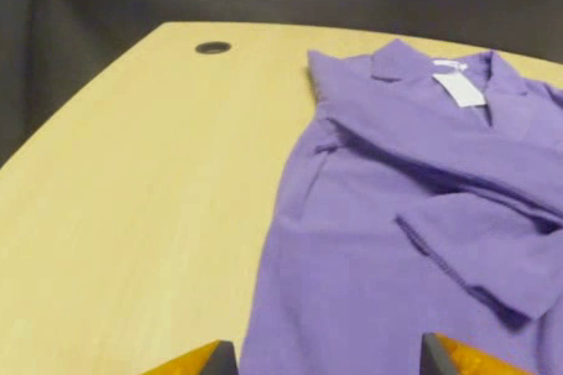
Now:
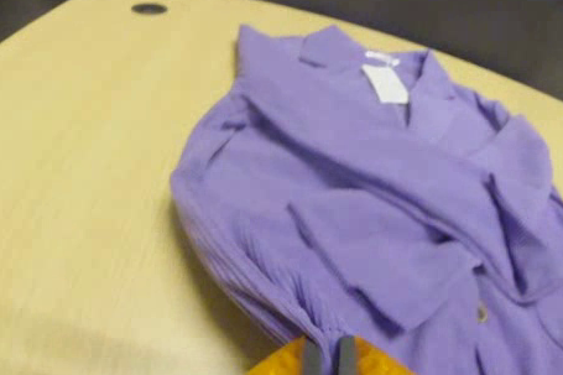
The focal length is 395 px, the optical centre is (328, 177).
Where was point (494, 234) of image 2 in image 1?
out of view
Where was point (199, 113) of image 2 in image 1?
[290, 142]
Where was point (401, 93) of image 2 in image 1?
[477, 95]
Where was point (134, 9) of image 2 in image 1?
[197, 50]
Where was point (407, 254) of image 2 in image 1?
[520, 247]
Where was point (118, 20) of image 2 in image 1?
[184, 62]
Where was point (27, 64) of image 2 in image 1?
[103, 113]
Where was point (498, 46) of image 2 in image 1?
[555, 35]
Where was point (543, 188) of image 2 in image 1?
out of view
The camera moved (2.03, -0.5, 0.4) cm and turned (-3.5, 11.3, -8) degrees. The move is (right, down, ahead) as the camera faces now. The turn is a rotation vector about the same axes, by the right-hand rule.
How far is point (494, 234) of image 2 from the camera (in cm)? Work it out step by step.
Match in image 1: out of view, so can't triangulate
Estimated depth ≈ 31.8 cm
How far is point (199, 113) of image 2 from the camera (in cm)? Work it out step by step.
Match in image 1: (290, 142)
Lens distortion: too large to triangulate
Estimated depth ≈ 37.6 cm
